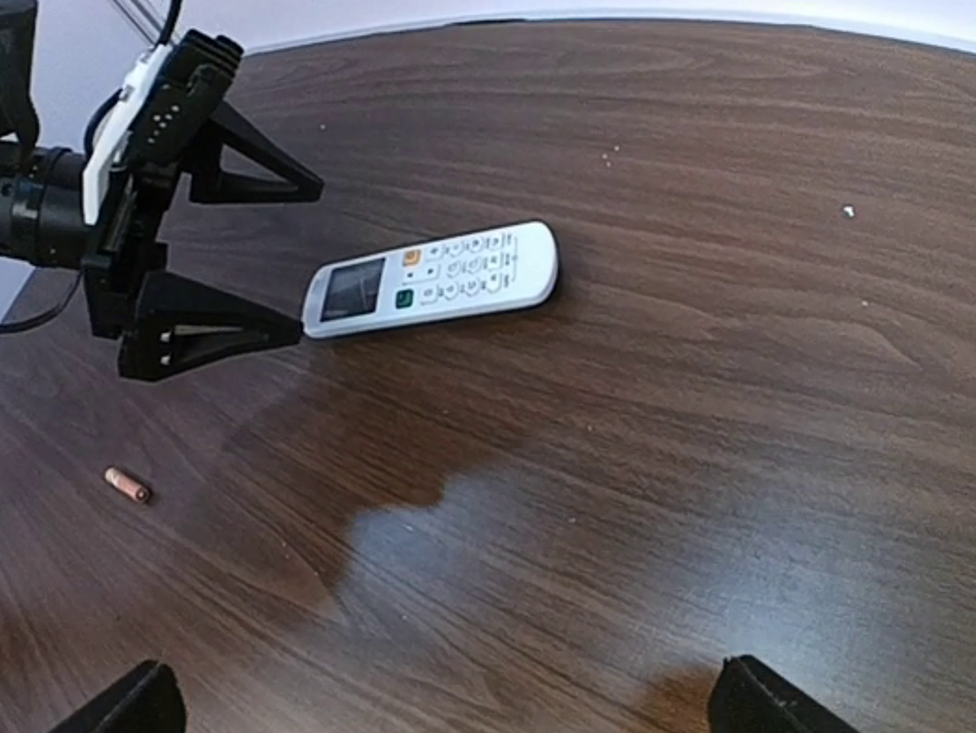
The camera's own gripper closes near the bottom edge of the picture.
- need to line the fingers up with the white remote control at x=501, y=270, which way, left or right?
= right
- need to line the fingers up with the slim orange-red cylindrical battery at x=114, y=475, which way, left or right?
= left
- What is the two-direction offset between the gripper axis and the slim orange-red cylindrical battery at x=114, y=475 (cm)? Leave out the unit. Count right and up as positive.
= -21.7, -12.7
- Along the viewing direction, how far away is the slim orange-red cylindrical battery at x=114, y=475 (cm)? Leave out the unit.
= 37.6
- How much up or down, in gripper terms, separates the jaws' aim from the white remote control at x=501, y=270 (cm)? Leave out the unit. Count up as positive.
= +1.0
